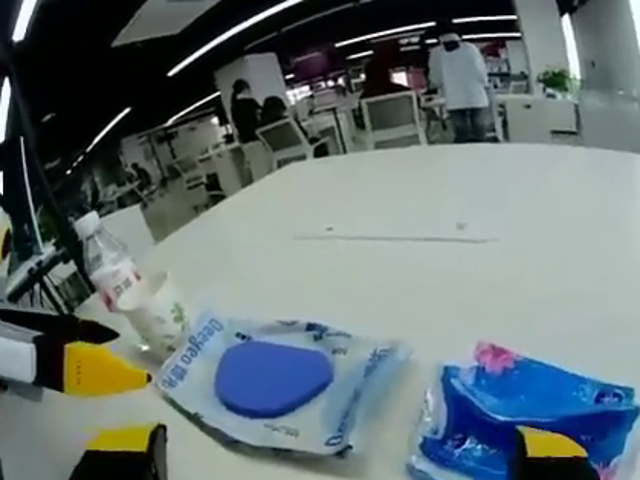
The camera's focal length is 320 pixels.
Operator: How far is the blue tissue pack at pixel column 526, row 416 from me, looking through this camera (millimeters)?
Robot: Roughly 125 mm
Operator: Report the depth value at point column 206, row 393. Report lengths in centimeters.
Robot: Roughly 23.9 cm
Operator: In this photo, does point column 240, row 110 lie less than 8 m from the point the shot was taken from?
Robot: Yes
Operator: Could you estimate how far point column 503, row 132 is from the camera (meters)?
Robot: Roughly 2.447 m
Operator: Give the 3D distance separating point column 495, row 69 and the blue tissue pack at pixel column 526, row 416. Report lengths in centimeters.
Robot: Roughly 583.2 cm
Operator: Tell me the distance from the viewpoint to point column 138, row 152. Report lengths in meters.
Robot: Roughly 5.236 m
